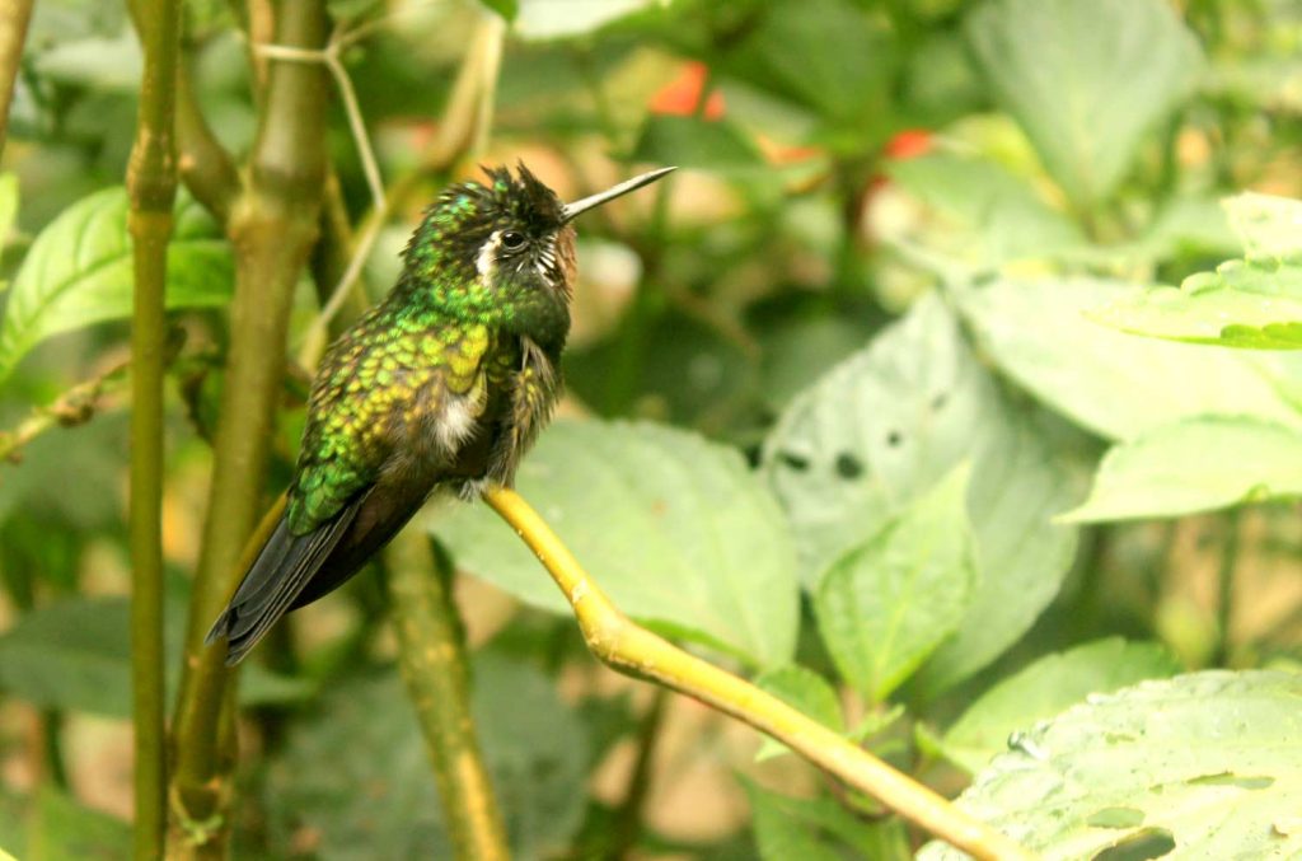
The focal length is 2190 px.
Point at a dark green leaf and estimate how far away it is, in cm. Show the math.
Location: (647, 534)
Edges: (439, 514), (794, 579)
Span in pixels = √((794 − 439)² + (579 − 514)²) = 361 px
Physical span ≈ 6.5 cm
Distance from the camera = focal length × physical span ÷ span in pixels = 2190 × 6.5 ÷ 361 = 39.4 cm
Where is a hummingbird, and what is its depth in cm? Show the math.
Location: (424, 389)
Edges: (232, 663), (654, 171)
Span in pixels = √((654 − 232)² + (663 − 171)²) = 648 px
Physical span ≈ 10.1 cm
Distance from the camera = focal length × physical span ÷ span in pixels = 2190 × 10.1 ÷ 648 = 34.1 cm
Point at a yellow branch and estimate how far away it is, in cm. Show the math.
Location: (739, 692)
Edges: (485, 500), (1031, 856)
Span in pixels = √((1031 − 485)² + (856 − 500)²) = 652 px
Physical span ≈ 8.6 cm
Distance from the camera = focal length × physical span ÷ span in pixels = 2190 × 8.6 ÷ 652 = 28.9 cm
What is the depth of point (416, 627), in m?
0.385
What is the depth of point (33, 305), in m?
0.368
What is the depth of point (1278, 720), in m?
0.313
